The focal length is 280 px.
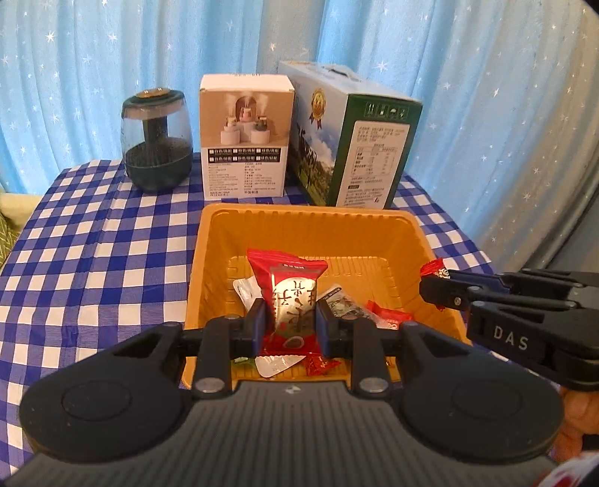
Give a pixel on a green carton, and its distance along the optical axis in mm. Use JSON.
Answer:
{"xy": [359, 138], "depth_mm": 339}

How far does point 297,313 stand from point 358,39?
63.0 centimetres

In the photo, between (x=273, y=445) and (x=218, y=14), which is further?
(x=218, y=14)

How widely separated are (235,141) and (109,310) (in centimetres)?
28.7

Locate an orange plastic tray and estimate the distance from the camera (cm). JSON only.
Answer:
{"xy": [299, 229], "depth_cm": 34.3}

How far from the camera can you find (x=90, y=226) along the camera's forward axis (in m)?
0.360

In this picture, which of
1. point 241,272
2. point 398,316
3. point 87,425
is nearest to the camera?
point 87,425

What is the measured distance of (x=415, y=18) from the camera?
432 millimetres

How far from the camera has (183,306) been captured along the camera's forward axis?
0.969 feet

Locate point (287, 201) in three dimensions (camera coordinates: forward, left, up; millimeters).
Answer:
(463, 6, 58)

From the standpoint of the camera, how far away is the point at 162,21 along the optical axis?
1.476 feet

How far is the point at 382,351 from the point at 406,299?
284 mm

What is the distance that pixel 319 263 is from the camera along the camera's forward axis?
162 millimetres

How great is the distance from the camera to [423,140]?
705 mm

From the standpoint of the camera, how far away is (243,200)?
45.4 cm

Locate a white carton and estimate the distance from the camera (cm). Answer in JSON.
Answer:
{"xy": [245, 135], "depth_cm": 38.5}

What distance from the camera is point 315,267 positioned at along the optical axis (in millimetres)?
160

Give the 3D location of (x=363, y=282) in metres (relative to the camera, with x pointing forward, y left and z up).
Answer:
(0.352, -0.094, -0.059)

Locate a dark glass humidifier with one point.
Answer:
(157, 146)

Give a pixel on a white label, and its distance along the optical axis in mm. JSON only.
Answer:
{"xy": [289, 296], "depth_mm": 146}

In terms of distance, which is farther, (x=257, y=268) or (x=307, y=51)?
(x=307, y=51)

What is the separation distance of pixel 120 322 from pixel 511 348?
34.5 cm
